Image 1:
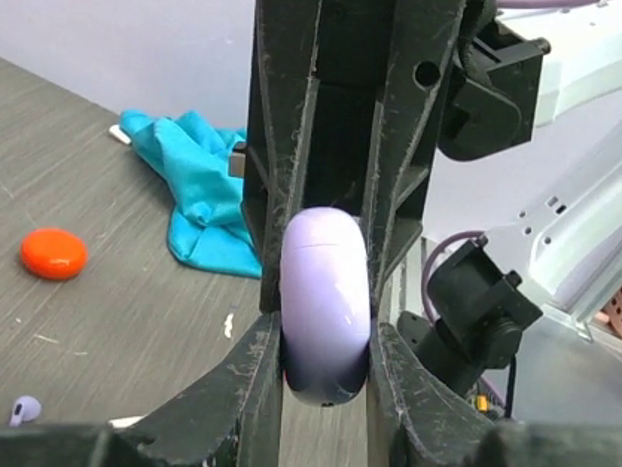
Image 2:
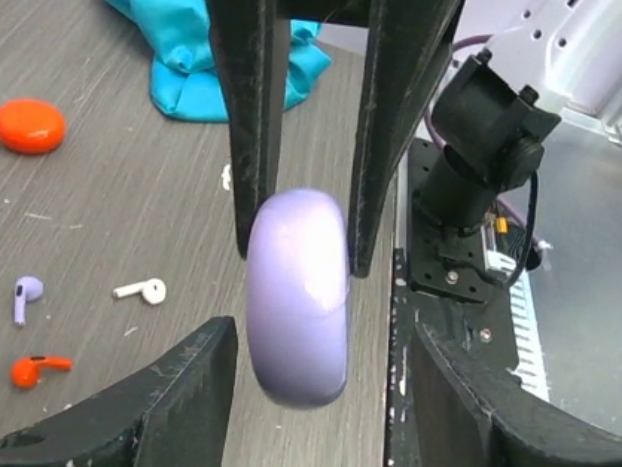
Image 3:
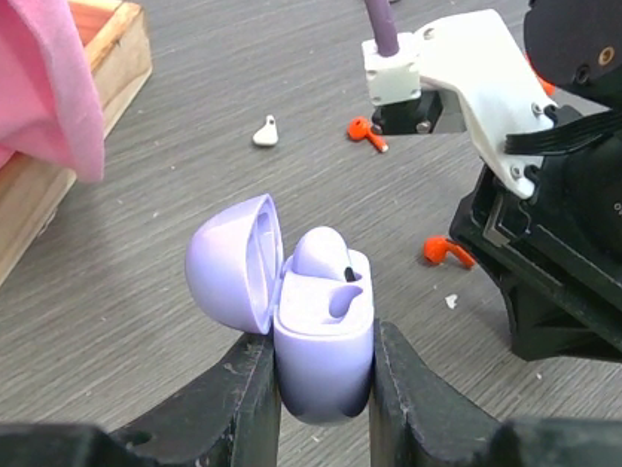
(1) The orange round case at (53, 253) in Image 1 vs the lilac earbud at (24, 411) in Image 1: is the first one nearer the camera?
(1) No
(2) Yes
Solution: 1
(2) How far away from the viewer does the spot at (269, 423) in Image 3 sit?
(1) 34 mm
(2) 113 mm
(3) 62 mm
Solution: 2
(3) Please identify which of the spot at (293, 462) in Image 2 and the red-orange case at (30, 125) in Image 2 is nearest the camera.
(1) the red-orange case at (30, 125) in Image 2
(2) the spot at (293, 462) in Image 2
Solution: 2
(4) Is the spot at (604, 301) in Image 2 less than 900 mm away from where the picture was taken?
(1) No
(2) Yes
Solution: 2
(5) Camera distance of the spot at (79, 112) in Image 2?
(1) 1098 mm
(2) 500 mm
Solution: 2
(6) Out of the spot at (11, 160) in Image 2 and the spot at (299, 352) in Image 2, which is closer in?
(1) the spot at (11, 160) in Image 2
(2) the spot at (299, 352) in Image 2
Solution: 2
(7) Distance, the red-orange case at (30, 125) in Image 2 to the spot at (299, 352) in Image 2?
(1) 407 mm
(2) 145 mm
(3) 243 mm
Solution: 1
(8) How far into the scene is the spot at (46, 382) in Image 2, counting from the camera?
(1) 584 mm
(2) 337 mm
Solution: 2
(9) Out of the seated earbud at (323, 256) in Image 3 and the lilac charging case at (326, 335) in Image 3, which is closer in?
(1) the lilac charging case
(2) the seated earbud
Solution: 1
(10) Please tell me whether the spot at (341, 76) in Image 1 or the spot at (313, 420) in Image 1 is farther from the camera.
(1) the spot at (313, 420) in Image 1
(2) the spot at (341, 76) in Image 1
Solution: 1
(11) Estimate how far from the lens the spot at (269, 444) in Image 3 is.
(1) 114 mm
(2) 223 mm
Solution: 1
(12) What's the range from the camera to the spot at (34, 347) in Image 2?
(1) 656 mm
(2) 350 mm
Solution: 2
